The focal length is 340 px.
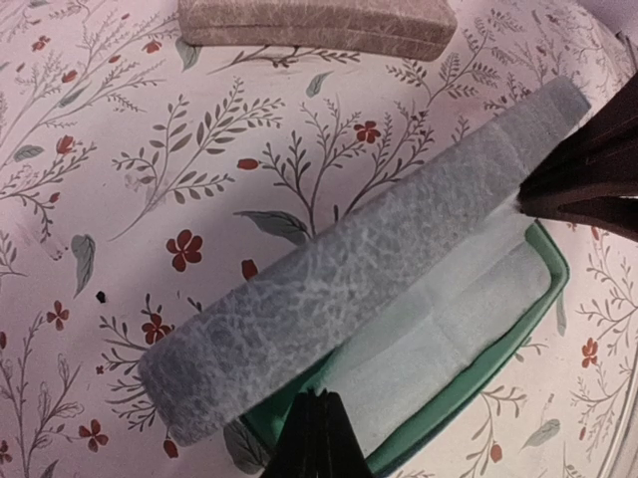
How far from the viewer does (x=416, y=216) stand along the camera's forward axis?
60 mm

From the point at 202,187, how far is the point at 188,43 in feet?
0.31

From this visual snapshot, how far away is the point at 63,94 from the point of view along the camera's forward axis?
14.9 cm

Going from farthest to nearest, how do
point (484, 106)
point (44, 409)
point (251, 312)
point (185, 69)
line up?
point (484, 106) > point (185, 69) > point (44, 409) > point (251, 312)

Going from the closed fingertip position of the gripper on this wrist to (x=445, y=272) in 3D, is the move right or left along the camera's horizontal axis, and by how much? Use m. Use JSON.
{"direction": "right", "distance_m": 0.050}

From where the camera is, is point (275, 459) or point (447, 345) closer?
point (275, 459)

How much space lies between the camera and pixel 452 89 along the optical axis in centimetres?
18.6

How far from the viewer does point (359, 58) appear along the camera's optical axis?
0.18 metres

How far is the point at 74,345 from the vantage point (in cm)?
11.5

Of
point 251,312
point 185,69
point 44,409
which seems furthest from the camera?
point 185,69

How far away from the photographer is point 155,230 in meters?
0.14

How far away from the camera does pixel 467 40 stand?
0.21 meters

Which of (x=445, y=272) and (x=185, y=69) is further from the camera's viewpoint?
(x=185, y=69)

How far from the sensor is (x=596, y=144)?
85mm

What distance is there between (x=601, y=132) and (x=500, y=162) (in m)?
0.06

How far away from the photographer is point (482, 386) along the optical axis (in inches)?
4.70

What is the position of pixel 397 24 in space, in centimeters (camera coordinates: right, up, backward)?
(4.5, 11.7, -16.1)

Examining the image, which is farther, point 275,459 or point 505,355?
point 505,355

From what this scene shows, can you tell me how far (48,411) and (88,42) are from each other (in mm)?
214

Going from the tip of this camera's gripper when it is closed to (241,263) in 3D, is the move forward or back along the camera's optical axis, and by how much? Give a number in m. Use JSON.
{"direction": "forward", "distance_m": 0.044}

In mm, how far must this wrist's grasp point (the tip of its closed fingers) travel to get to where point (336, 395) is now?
11

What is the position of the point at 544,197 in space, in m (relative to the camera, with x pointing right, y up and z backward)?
(0.082, 0.013, -0.102)

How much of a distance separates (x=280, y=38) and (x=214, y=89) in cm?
4.8

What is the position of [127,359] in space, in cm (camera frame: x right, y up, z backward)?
(-7.7, -5.1, -11.8)

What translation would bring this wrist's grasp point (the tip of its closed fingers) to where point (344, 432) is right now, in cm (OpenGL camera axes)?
(0.6, 0.5, 2.4)

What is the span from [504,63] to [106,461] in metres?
0.34

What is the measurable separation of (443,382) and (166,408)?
119 millimetres
